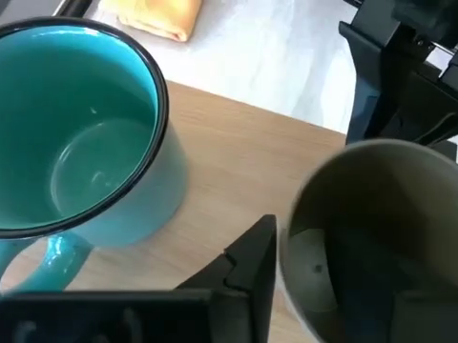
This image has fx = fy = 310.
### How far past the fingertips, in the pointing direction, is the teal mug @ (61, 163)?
109 mm

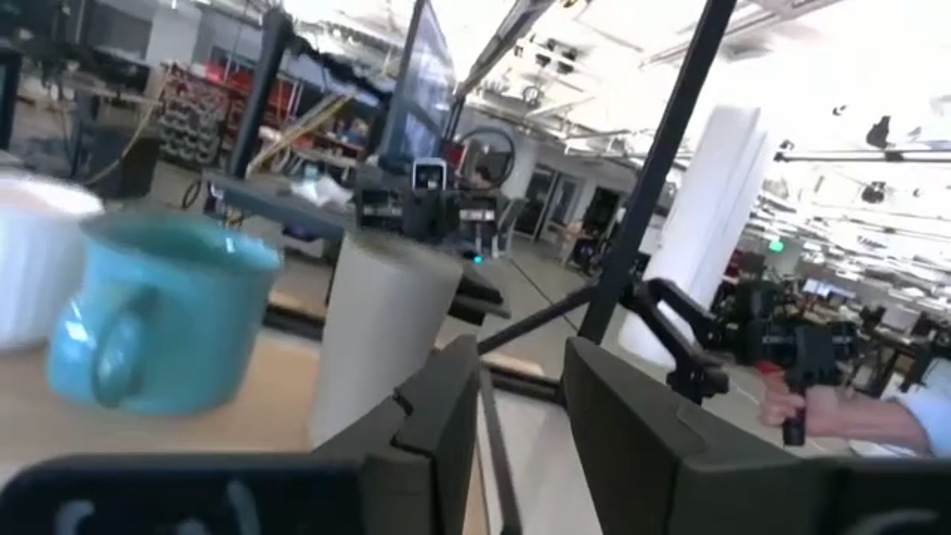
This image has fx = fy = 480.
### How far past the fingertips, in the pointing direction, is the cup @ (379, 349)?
166 mm

